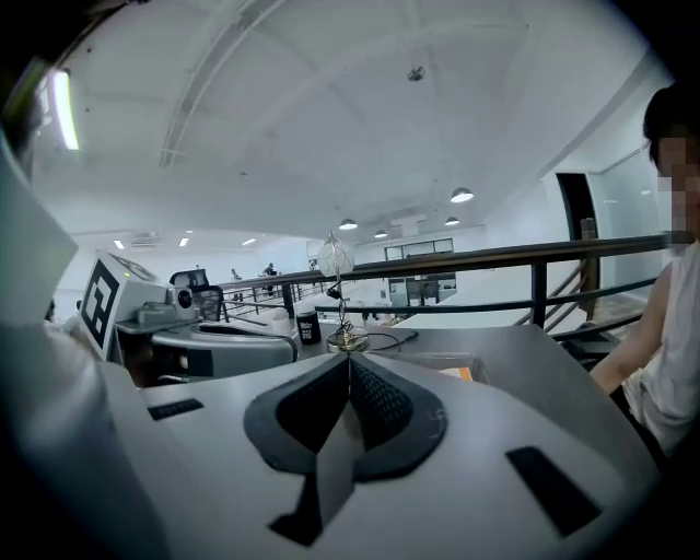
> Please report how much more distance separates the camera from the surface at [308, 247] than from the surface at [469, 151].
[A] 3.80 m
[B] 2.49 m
[A] 3.80 m
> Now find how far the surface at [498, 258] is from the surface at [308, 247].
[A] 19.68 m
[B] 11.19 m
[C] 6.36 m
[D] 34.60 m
[C] 6.36 m
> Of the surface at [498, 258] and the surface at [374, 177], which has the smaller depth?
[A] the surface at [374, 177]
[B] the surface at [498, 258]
[B] the surface at [498, 258]
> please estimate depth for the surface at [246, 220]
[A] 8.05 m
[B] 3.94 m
[B] 3.94 m
